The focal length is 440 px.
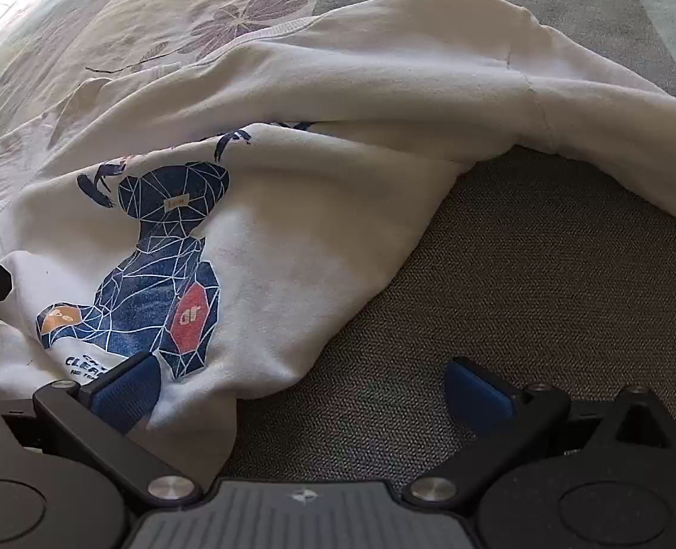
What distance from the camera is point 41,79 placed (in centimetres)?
40.4

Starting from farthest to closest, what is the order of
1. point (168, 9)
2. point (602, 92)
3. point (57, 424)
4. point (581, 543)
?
point (168, 9) → point (602, 92) → point (57, 424) → point (581, 543)

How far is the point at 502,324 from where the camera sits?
153 mm

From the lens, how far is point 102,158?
0.26 m

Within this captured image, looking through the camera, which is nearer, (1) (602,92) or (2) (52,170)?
(1) (602,92)

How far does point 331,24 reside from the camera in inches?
8.33

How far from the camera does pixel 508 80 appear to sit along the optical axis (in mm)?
144

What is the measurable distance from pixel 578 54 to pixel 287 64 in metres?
0.15

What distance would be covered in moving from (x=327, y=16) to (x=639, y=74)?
176 mm

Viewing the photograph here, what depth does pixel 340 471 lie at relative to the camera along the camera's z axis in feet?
0.48

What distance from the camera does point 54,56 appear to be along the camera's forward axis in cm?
43.0

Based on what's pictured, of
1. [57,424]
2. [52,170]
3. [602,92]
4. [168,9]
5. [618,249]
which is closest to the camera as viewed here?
[57,424]

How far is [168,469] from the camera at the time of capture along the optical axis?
6.1 cm

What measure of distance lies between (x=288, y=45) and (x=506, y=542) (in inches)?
8.78

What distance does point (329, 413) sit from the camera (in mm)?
156

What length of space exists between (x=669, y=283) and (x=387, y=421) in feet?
0.40

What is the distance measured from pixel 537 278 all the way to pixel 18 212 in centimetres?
32.2

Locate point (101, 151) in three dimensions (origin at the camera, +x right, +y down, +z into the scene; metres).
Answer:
(-0.158, -0.082, 0.260)

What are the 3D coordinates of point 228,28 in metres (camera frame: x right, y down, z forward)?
(-0.086, -0.198, 0.313)

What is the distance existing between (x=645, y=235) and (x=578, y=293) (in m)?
0.04

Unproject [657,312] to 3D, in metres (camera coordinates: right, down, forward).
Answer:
(0.120, 0.015, 0.135)

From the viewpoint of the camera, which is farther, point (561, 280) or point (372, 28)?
point (372, 28)

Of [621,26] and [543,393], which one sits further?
[621,26]
